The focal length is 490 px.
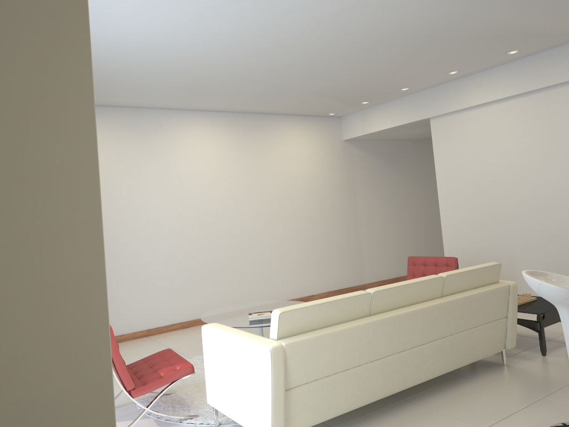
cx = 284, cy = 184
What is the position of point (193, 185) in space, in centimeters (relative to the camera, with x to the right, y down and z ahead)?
(-136, 1, 734)

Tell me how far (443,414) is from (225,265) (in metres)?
4.52

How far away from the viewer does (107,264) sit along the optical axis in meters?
6.54

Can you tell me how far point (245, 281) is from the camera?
766 centimetres

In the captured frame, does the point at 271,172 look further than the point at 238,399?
Yes

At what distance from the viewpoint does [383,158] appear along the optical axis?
9613 millimetres

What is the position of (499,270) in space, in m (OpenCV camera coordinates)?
(1.88, 0.75, 4.30)

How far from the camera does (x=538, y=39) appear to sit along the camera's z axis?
5.49m

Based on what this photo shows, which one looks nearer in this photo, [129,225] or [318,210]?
[129,225]

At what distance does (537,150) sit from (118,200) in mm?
5506

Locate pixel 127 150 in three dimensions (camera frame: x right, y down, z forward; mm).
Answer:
(-2183, -465, 6840)

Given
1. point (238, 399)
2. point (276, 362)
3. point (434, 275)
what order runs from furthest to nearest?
point (434, 275), point (238, 399), point (276, 362)

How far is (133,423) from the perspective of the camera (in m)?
3.56

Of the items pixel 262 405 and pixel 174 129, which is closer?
pixel 262 405

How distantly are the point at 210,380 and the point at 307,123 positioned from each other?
225 inches

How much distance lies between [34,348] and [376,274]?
8.73 meters

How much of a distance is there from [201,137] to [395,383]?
4951 millimetres

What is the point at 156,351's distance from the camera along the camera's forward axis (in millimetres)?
5898

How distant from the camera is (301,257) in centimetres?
830

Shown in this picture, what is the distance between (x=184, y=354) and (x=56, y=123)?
5224 millimetres

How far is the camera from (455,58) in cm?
596

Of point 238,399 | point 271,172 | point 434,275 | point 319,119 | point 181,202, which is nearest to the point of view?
point 238,399

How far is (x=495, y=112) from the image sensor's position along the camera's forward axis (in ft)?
21.7
